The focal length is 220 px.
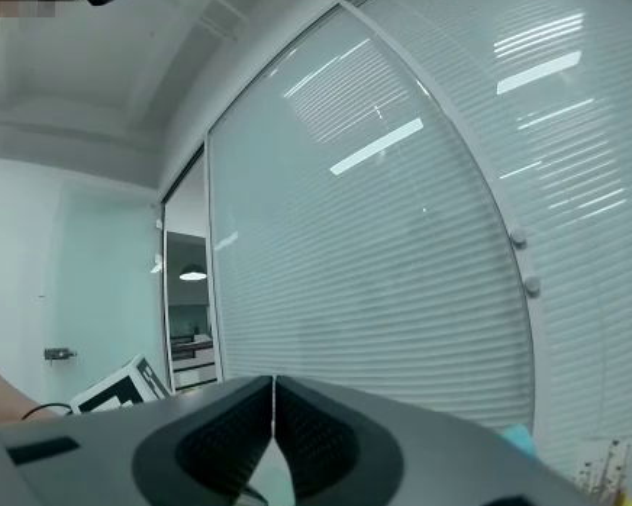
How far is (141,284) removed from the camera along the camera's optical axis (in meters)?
1.23

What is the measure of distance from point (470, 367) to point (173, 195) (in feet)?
6.40

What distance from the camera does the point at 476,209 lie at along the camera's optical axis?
0.44m

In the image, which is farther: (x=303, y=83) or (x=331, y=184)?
(x=303, y=83)

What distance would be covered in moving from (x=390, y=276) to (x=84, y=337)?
1673 mm

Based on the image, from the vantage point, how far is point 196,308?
12.522 ft

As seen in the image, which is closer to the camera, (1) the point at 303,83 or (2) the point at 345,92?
(2) the point at 345,92

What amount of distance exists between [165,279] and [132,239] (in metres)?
0.39

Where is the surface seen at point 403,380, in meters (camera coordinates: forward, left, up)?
(0.464, -0.215, -0.293)

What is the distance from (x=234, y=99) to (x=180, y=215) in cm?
118.3

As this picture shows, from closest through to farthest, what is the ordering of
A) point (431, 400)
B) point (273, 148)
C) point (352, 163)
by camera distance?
point (431, 400)
point (352, 163)
point (273, 148)

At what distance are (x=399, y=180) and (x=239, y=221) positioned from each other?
61.2cm

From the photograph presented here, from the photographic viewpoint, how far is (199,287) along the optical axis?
3.38 metres

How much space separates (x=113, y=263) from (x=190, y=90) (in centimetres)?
158.9

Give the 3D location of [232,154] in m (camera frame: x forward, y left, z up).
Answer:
(0.959, 0.384, 0.481)

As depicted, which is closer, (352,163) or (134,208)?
(352,163)

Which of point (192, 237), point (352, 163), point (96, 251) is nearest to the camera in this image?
point (352, 163)

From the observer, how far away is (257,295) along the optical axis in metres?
0.75

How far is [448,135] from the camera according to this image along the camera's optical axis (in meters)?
0.48

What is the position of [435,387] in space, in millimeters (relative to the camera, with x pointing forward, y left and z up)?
(423, -278, -292)

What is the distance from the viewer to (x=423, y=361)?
0.45 metres

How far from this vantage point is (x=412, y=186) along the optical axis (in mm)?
520

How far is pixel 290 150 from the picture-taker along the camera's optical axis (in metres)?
0.75
